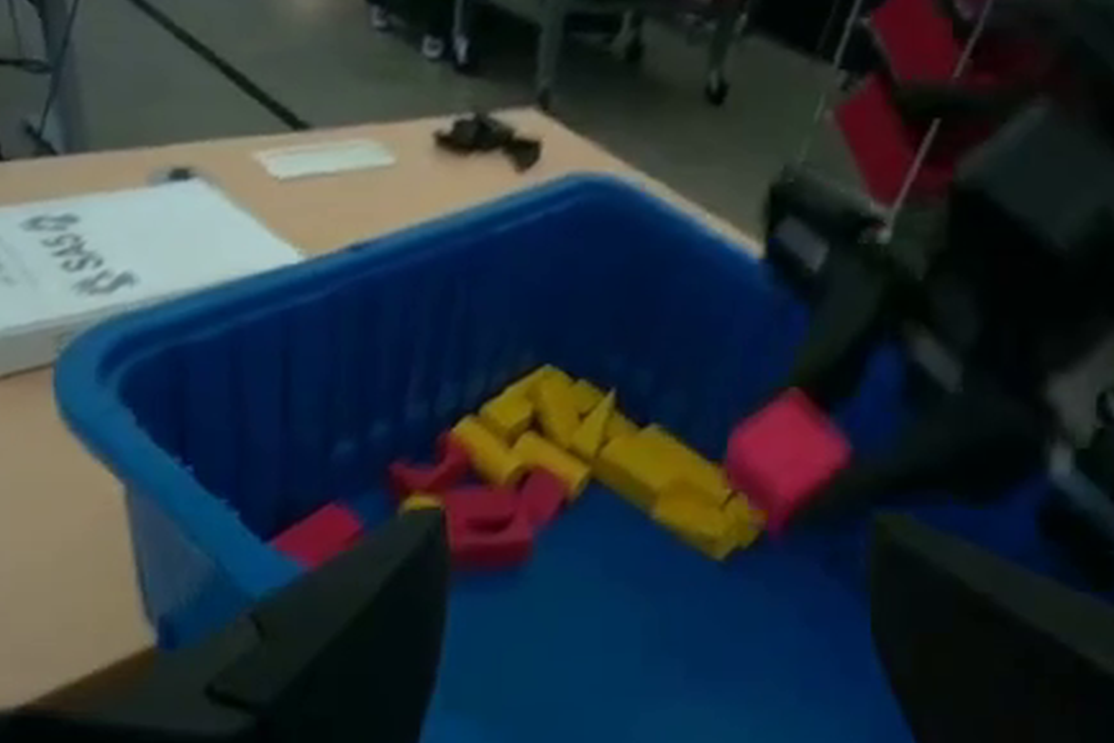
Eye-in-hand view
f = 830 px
Between the red block at x=784, y=447 and the yellow block at x=495, y=462, what's the distance? (in centimeters) Roughly is fine.
Answer: ~38 centimetres.
Can you estimate how wide the red block at x=784, y=447 actually is? (in centimeters) Roughly is fine.
Answer: ~4 centimetres.
Which is farther from the spot the photo was taken from, the red block at x=784, y=447 or the yellow block at x=495, y=462?
Answer: The yellow block.
